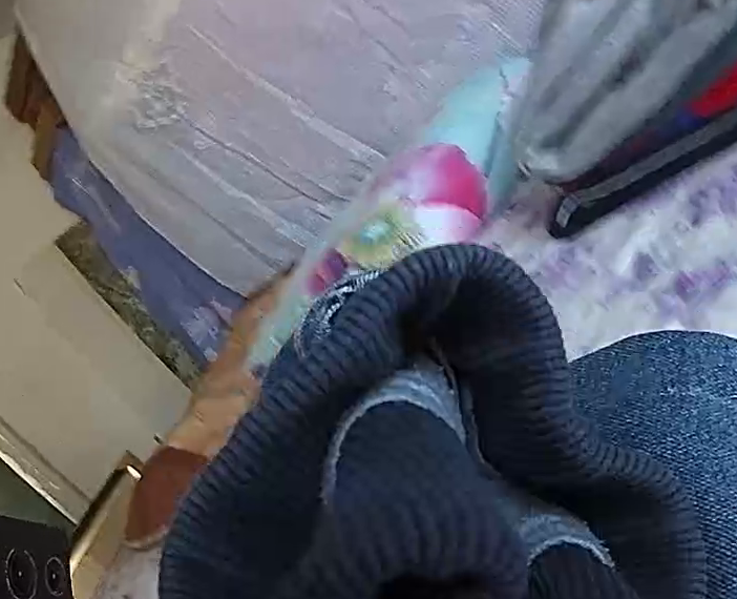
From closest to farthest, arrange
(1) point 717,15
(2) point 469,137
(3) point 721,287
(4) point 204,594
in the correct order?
(4) point 204,594
(3) point 721,287
(1) point 717,15
(2) point 469,137

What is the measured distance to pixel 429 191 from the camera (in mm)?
669

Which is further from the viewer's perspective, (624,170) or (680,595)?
(624,170)

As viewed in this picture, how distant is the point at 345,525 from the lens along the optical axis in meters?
0.060

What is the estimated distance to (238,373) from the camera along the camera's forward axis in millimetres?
1053

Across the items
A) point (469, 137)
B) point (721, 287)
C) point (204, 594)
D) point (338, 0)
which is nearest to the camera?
point (204, 594)

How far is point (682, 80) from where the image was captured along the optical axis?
1.245ft

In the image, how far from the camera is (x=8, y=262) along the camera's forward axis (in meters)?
1.857

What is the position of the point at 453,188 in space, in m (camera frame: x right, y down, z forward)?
(0.085, -0.117, 0.675)

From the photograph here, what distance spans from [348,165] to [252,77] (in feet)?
0.772

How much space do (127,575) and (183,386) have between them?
108.3 cm

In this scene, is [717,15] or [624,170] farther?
[624,170]

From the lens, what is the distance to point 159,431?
6.420ft

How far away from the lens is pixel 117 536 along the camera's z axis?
1.680 meters

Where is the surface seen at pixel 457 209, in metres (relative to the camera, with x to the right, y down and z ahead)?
(0.089, -0.093, 0.666)

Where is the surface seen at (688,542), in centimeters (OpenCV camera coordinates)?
(4.2, 3.2, 7.3)

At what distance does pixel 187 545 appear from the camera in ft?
0.230

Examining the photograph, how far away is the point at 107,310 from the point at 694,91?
193.3 centimetres

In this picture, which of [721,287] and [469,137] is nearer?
[721,287]

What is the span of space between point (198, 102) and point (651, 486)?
121.4cm

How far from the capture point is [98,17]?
114.6cm

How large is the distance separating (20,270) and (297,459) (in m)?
2.128

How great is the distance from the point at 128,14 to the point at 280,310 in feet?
2.348
